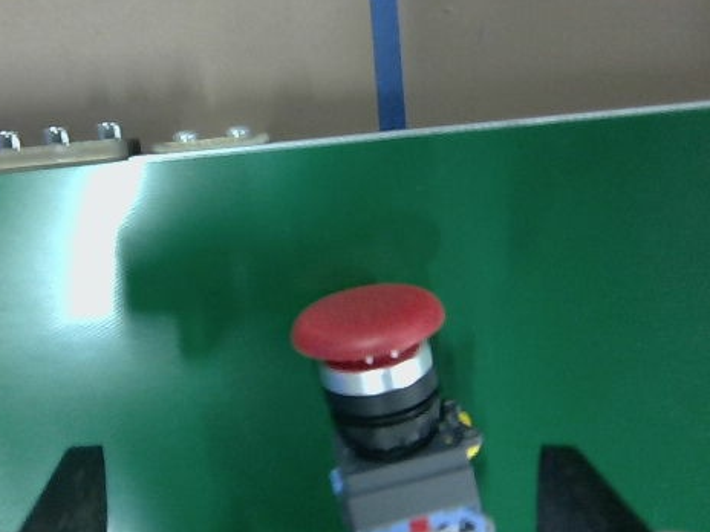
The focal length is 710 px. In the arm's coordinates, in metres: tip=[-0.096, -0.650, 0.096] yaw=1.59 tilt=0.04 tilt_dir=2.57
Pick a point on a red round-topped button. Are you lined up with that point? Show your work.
Red round-topped button: at (389, 401)
Going straight down, the gripper lands at: (315, 396)
Gap right in the image: about 0.019 m
Gap up in the image: about 0.003 m
Image right, in the arm's axes = (cos(yaw), sin(yaw)) = (cos(1.59), sin(1.59)) = (-0.019, 1.000)
Image up, in the arm's axes = (-sin(yaw), cos(yaw)) = (-1.000, -0.019)
Move = gap right * image right + gap up * image up = 0.019 * (-0.019, 1.000) + 0.003 * (-1.000, -0.019) = (-0.003, 0.019) m
Target = tip + move = (-0.096, -0.650) + (-0.003, 0.019) = (-0.099, -0.631) m
Length of the move = sqrt((-0.003)^2 + 0.019^2) = 0.019 m
Lined up (within 0.02 m)? 0.019 < 0.02, so yes
